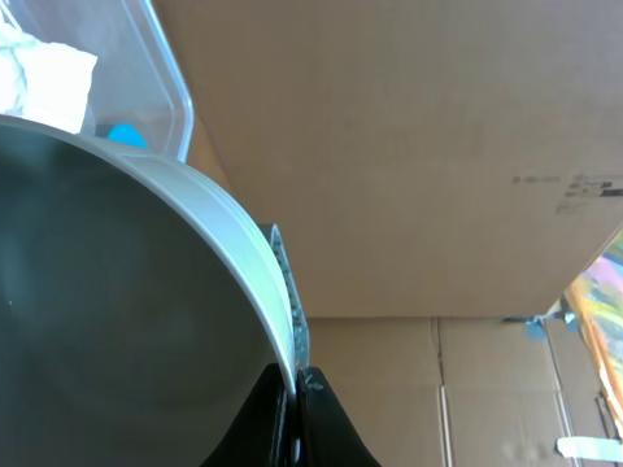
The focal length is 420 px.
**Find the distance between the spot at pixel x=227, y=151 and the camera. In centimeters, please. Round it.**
Around 73 centimetres.

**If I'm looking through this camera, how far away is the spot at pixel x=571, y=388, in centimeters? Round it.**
About 116 centimetres from the camera.

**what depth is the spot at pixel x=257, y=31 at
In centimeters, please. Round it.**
Roughly 55 centimetres from the viewpoint.

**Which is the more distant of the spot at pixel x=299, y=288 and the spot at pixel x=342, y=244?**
It's the spot at pixel x=299, y=288.

